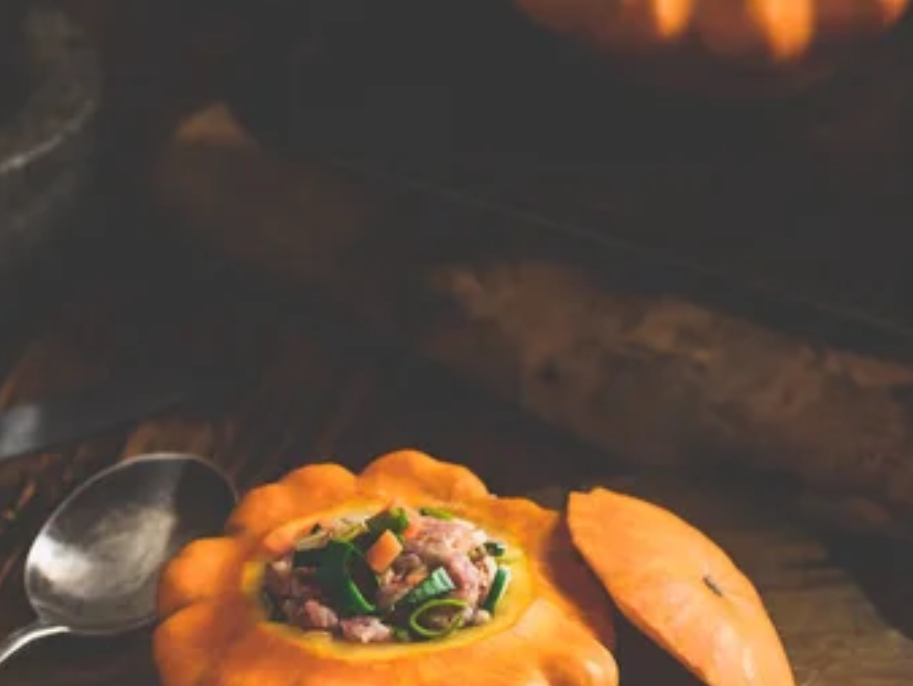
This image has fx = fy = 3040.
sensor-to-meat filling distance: 69.8 centimeters.
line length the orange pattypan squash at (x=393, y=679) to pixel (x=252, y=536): 6.4 centimeters.
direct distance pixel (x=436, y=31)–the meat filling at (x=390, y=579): 27.2 centimeters.
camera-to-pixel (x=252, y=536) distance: 72.8 centimeters.
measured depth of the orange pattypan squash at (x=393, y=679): 68.1 centimeters.
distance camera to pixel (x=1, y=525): 80.8 centimeters.
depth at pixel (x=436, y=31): 93.2 centimeters.
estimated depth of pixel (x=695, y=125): 87.5 centimeters.
